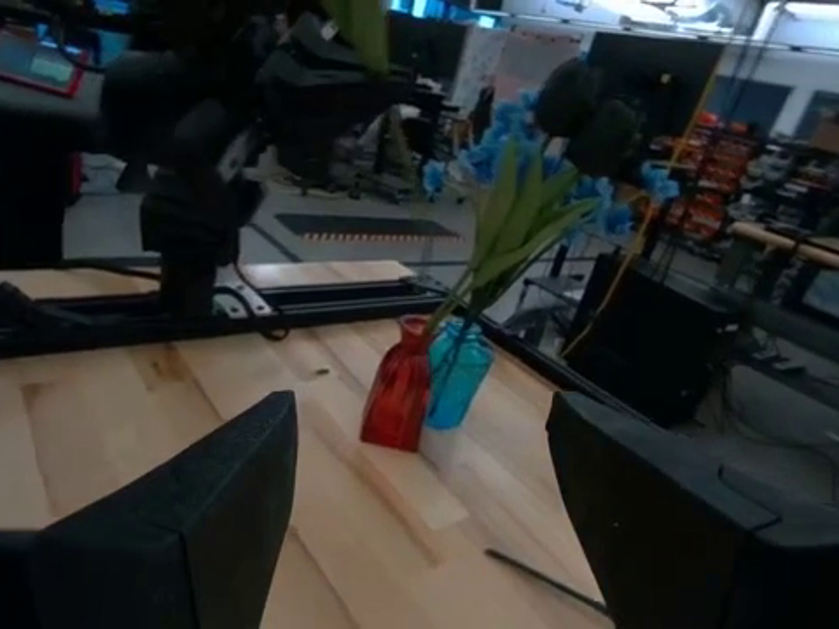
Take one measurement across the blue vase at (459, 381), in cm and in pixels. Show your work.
Actual size ≈ 9.3 cm
Edge pixels: (456, 426), (463, 330)
Apparent size = √((463 − 456)² + (426 − 330)²) = 96 px
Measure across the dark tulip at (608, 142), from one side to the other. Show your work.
Actual size ≈ 3.1 cm
Edge pixels: (586, 123), (627, 159)
Apparent size = √((627 − 586)² + (159 − 123)²) = 55 px
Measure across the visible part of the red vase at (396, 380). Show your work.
Actual size ≈ 4.6 cm
Edge pixels: (376, 376), (429, 387)
Apparent size = √((429 − 376)² + (387 − 376)²) = 54 px
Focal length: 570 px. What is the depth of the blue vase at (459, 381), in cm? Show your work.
Depth = focal length × actual size / apparent size = 570 × 9.3 / 96 = 55.2 cm
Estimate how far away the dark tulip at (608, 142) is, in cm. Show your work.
Depth = focal length × actual size / apparent size = 570 × 3.1 / 55 = 32.1 cm
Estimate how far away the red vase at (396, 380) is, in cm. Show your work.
Depth = focal length × actual size / apparent size = 570 × 4.6 / 54 = 48.6 cm
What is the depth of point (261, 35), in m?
0.330
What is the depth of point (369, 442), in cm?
48.7
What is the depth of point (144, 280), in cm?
64.5
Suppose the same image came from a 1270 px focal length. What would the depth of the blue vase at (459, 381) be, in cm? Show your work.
Depth = focal length × actual size / apparent size = 1270 × 9.3 / 96 = 123.0 cm
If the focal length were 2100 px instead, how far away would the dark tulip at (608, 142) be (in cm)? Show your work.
Depth = focal length × actual size / apparent size = 2100 × 3.1 / 55 = 118.4 cm
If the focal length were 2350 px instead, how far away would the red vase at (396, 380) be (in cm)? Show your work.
Depth = focal length × actual size / apparent size = 2350 × 4.6 / 54 = 200.2 cm
